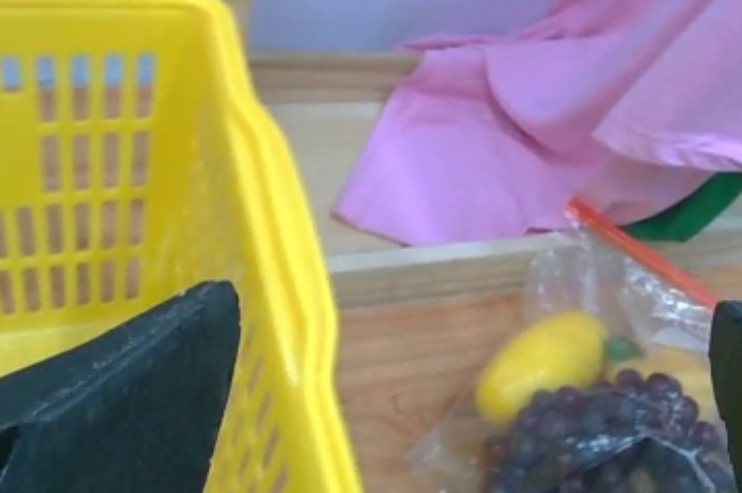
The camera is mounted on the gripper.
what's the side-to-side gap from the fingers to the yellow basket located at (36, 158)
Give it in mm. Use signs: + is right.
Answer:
-237
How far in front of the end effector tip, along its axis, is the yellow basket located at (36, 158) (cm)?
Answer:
20.9
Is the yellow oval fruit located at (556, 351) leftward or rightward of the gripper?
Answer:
right
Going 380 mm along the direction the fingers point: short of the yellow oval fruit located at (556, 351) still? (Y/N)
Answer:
N
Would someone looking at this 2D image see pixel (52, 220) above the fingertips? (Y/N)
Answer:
Y
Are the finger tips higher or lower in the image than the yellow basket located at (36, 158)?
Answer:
lower
